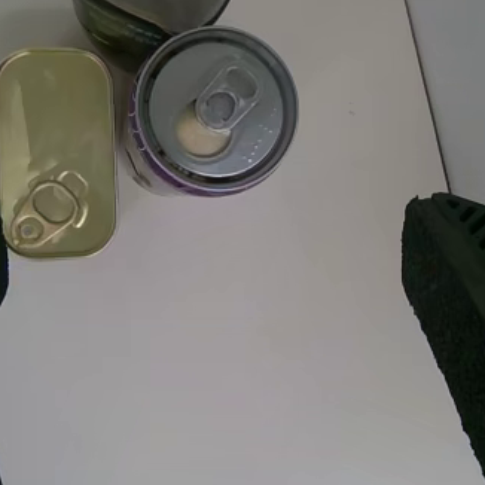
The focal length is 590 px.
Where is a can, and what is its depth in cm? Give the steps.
Pixel: (213, 100)
Endpoints: (128, 111), (296, 111)
Span in the image = 296 - 128 = 168 px
True span ~ 5.6 cm
Distance from the camera = focal length * true span / span in the image = 590 * 5.6 / 168 = 19.7 cm
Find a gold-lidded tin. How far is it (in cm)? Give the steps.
Pixel: (55, 131)
Endpoints: (52, 50), (59, 257)
Span in the image = sqrt((59 - 52)**2 + (257 - 50)**2) = 207 px
True span ~ 9.9 cm
Distance from the camera = focal length * true span / span in the image = 590 * 9.9 / 207 = 28.2 cm
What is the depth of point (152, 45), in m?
0.25
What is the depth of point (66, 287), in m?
0.32
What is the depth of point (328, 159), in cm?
36.1
